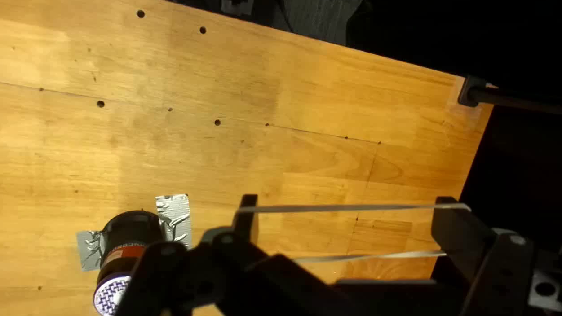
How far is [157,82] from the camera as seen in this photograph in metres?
0.459

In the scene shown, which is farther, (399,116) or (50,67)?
(399,116)

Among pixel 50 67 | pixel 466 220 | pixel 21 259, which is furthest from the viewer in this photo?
pixel 21 259

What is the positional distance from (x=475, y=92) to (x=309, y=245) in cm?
40.8

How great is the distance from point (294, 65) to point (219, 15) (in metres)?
0.128

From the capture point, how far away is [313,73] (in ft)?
1.676

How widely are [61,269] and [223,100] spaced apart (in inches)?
14.22

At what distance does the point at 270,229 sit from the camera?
0.585m

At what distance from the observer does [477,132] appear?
0.629 m

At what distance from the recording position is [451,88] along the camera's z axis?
583 mm

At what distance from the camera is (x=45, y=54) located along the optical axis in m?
0.416

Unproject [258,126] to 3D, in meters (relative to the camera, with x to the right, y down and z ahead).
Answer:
(-0.036, -0.049, 0.516)

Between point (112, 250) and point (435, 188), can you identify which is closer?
point (112, 250)

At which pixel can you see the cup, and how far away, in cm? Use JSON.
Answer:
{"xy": [133, 231], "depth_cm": 46.9}

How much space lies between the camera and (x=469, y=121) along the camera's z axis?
0.616 metres

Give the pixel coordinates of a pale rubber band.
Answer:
[328, 208]

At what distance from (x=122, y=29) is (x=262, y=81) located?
194mm

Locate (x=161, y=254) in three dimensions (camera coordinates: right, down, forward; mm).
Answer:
(-38, 30, 104)

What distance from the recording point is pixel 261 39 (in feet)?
1.558
